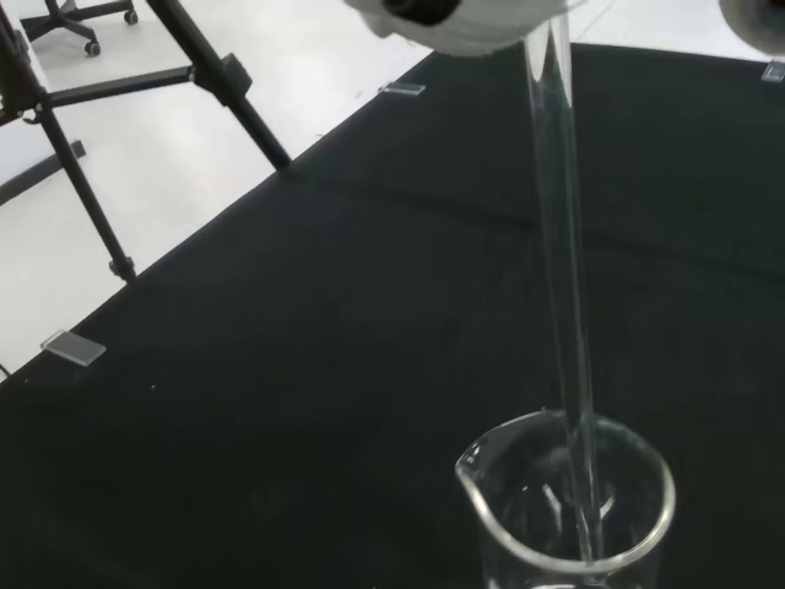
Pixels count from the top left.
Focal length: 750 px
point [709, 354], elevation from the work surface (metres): 0.00
